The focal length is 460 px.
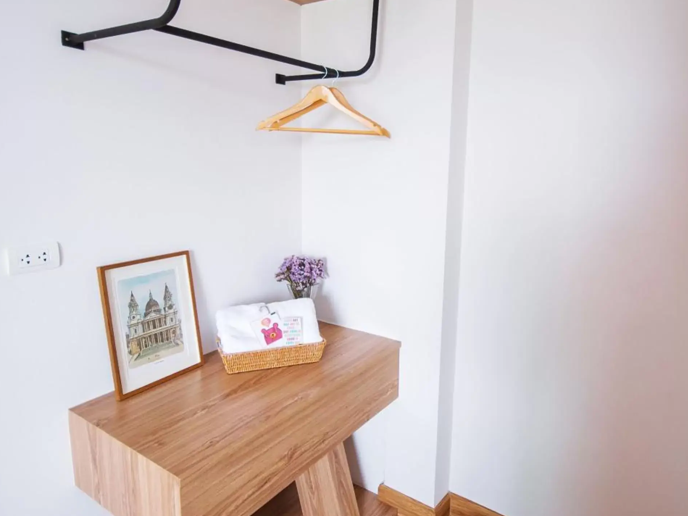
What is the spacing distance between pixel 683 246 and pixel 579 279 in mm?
329

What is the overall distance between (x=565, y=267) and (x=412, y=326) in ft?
2.08

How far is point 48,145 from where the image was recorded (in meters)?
1.32

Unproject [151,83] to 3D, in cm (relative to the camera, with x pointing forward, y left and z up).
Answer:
(152, 62, 58)

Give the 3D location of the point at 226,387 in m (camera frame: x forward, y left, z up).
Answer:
(1.59, 0.39, -0.43)

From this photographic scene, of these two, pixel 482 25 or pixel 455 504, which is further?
pixel 455 504

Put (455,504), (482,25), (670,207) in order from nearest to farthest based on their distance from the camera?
(670,207), (482,25), (455,504)

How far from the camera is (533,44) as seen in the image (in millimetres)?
1557

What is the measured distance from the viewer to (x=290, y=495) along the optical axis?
2.23 m

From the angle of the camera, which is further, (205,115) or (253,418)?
(205,115)

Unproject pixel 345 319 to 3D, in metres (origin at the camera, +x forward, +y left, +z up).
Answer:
(2.12, -0.01, -0.27)

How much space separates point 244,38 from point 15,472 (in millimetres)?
1593

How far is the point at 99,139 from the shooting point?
143cm

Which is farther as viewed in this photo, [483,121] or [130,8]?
[483,121]

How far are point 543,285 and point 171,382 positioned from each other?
1361mm

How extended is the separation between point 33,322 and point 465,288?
1459 mm

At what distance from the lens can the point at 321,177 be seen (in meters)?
2.08

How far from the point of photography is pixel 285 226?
211cm

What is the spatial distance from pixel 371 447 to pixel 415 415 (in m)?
0.35

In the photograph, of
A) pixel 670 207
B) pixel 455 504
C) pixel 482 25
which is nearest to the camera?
pixel 670 207

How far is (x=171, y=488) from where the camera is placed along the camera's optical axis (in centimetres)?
121

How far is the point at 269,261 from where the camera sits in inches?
81.0

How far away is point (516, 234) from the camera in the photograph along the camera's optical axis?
1.70 metres
